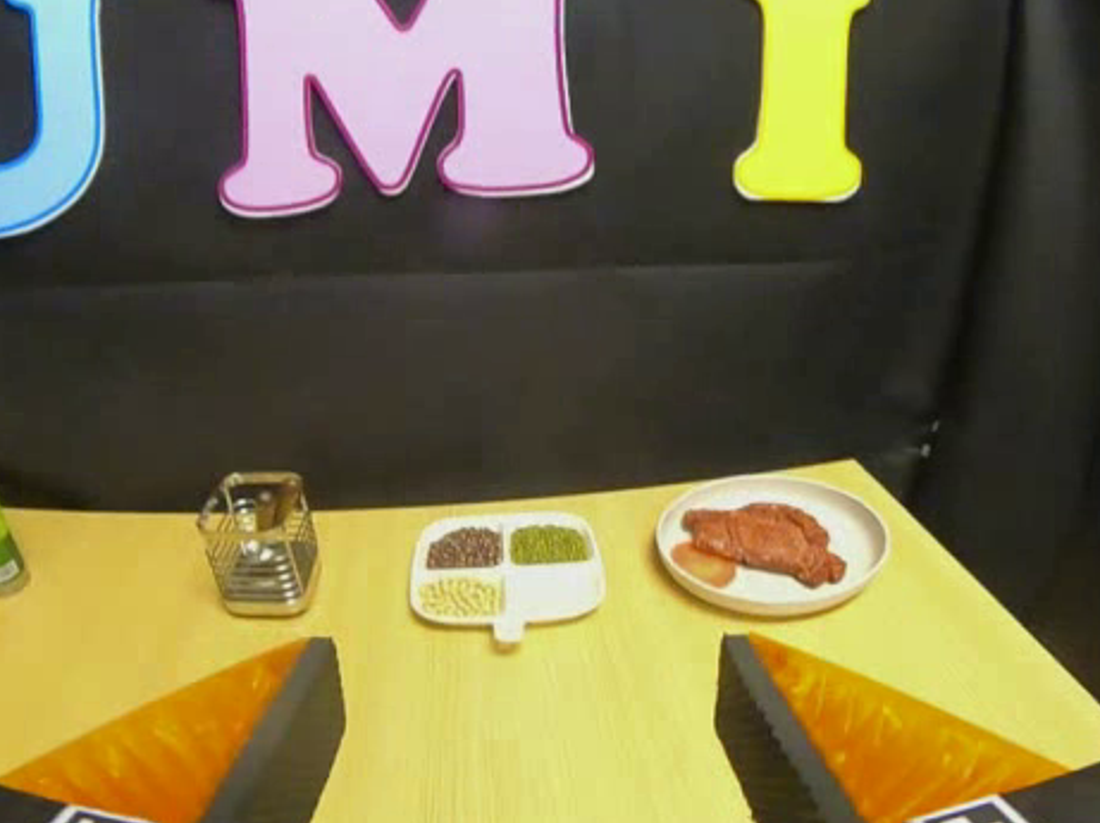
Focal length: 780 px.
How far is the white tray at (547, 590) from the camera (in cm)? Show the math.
Physical size ≈ 16.2 cm
Edges: (408, 584), (601, 575)
Size in the image = sqrt((601 - 408)^2 + (584 - 575)^2) = 193 px
Depth = focal length * physical size / size in the image = 780 * 16.2 / 193 = 65.5 cm
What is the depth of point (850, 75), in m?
0.76
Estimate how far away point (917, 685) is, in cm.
46.7
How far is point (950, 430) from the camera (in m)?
0.94
